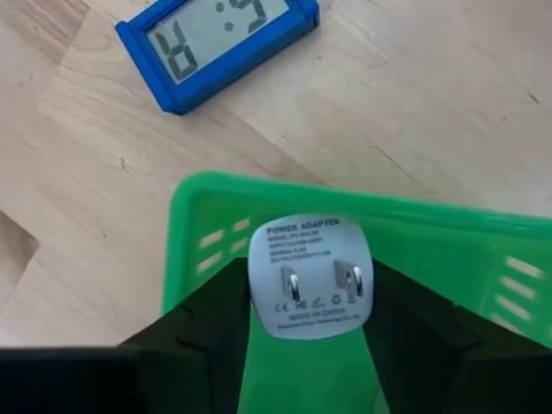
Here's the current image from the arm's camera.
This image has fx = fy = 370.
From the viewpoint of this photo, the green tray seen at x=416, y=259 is 0.14m away.
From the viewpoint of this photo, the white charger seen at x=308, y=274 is 0.09m away.
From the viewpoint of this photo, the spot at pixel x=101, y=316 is 0.16m away.
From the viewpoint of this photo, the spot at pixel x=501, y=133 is 0.13m away.
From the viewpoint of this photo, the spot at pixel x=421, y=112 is 0.13m away.
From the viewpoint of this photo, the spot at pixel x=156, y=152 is 0.15m away.
